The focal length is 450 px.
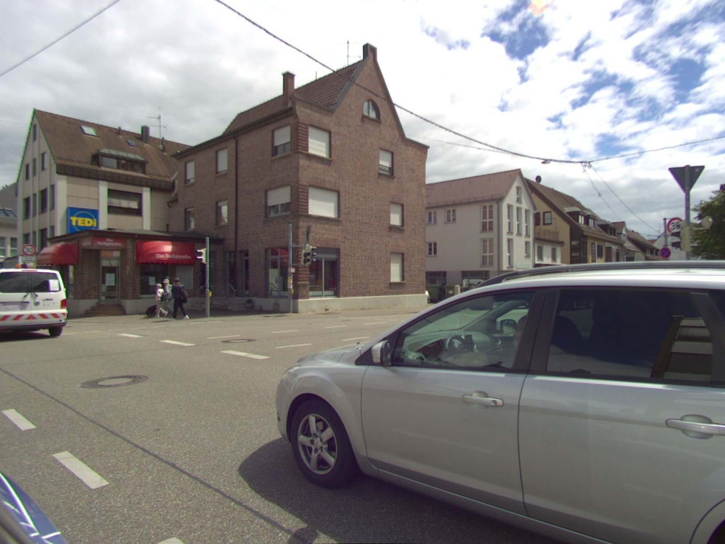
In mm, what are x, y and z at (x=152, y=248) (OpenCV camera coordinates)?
(-10444, -1129, 22808)

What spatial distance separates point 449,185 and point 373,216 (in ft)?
55.8

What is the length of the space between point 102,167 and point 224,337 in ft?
100

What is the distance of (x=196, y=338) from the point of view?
12.4m

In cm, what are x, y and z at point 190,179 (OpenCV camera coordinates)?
(-1095, -578, 2914)

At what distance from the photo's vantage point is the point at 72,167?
34496mm

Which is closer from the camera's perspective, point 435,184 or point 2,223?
point 435,184

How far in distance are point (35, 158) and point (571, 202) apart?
5784cm

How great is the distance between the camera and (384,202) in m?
26.3

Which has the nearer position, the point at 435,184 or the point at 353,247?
the point at 353,247

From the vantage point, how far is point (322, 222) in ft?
74.3

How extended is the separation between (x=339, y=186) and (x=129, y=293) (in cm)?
1164

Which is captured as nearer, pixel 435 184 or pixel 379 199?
pixel 379 199

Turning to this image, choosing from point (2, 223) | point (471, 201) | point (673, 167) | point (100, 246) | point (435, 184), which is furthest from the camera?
point (2, 223)

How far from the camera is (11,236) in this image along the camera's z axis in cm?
4968

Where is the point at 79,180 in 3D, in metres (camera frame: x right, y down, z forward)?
(-21.43, -6.75, 34.79)

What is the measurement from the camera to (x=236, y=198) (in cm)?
2523

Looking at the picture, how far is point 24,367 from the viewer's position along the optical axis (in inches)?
316

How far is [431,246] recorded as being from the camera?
38.9 meters

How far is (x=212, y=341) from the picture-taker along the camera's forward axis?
1171 cm

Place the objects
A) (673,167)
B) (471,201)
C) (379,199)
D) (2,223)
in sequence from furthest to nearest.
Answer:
(2,223) > (471,201) > (379,199) > (673,167)

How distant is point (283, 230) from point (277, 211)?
212 inches

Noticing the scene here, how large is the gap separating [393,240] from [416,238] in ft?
8.02
